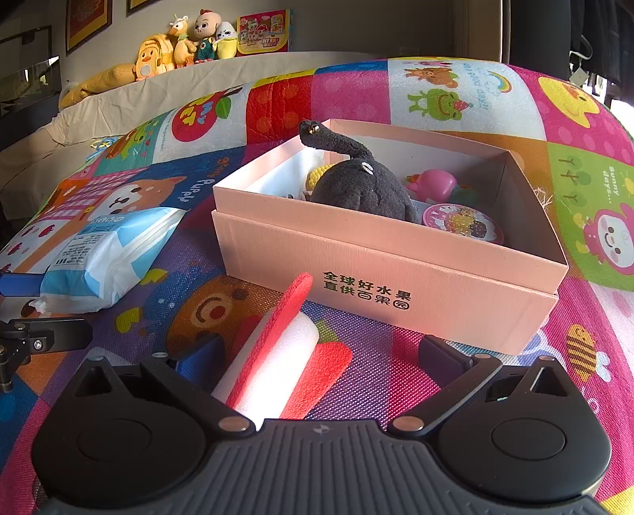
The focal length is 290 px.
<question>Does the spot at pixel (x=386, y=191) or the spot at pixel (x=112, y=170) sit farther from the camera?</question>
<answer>the spot at pixel (x=112, y=170)</answer>
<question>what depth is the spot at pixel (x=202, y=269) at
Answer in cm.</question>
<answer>20.6 cm</answer>
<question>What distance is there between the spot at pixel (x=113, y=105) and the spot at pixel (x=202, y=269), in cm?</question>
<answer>161.5 cm</answer>
